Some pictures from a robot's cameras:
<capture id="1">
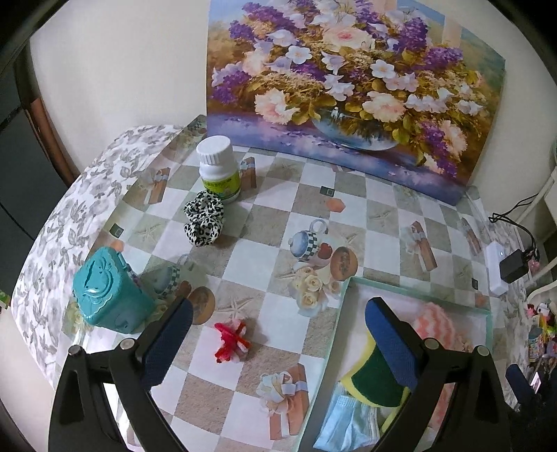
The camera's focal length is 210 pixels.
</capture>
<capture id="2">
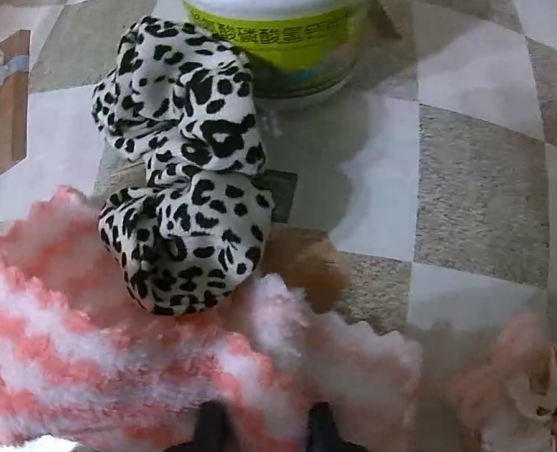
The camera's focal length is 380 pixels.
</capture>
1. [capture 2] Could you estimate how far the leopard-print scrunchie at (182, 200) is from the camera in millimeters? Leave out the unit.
96
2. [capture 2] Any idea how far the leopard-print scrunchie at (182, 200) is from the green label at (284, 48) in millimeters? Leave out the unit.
52
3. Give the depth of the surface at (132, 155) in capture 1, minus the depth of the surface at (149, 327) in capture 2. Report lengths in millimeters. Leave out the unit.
331
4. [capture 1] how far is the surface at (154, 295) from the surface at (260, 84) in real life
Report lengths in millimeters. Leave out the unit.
397
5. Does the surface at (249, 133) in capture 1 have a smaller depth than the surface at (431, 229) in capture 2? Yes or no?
no
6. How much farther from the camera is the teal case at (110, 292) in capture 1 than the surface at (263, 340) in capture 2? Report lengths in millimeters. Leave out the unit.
60
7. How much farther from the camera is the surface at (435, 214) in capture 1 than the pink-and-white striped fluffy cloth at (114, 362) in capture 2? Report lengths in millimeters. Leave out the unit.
259
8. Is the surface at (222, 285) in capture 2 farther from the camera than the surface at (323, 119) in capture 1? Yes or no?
no
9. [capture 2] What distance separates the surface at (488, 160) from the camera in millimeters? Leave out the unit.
137
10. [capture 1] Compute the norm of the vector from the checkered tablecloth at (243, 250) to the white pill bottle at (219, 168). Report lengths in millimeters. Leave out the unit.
120
